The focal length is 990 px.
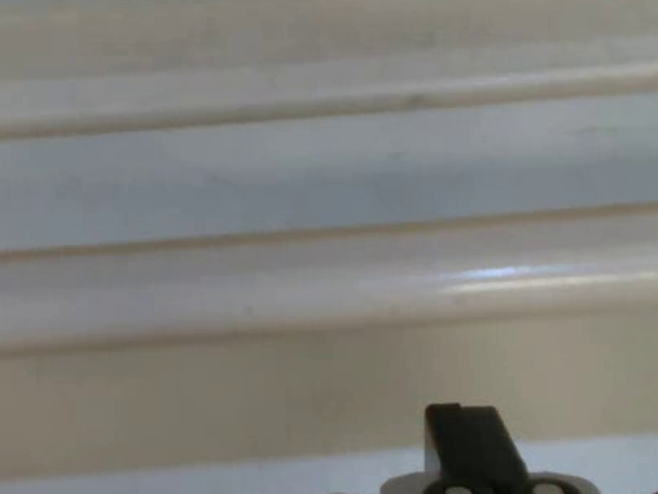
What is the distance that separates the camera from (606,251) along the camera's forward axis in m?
0.19

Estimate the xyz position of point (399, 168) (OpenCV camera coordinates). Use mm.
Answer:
(22, -25, 313)

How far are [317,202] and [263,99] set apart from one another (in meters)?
0.15

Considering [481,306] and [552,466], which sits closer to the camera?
[481,306]

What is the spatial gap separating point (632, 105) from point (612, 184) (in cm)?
2.9

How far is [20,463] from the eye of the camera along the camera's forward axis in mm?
272

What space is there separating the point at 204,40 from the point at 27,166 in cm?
16.4

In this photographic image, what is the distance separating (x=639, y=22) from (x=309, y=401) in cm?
15.1

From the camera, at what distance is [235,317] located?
0.610 feet

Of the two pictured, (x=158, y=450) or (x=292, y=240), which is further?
(x=158, y=450)

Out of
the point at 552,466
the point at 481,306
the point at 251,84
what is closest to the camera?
the point at 251,84

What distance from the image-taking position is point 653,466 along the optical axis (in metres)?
0.27

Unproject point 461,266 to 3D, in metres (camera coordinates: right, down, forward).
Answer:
(0.025, 0.004, 0.187)

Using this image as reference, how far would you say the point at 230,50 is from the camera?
165 millimetres

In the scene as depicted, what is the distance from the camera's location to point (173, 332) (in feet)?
0.61

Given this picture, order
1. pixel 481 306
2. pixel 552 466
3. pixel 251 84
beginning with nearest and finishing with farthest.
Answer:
pixel 251 84 < pixel 481 306 < pixel 552 466

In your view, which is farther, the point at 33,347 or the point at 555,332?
the point at 555,332

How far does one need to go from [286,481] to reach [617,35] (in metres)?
0.16

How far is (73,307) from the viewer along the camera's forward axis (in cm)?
18.3

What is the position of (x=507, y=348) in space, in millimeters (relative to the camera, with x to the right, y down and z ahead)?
(51, 29, 288)

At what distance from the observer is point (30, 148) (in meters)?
0.32

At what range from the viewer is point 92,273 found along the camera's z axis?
185 mm

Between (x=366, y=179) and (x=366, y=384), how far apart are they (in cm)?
6.7
